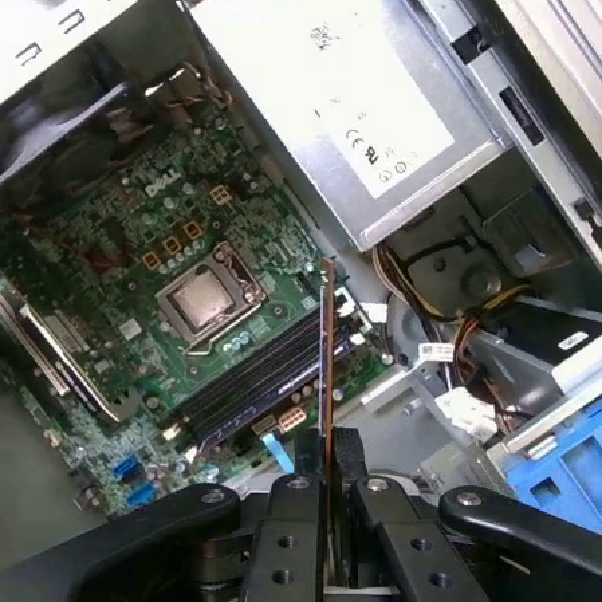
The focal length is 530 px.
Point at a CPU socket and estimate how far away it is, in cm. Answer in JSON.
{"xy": [216, 294], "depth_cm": 37.6}
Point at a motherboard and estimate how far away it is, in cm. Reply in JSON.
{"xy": [144, 303], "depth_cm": 38.2}
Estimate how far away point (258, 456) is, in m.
0.390
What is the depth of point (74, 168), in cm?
28.1
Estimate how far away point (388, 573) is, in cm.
9.0
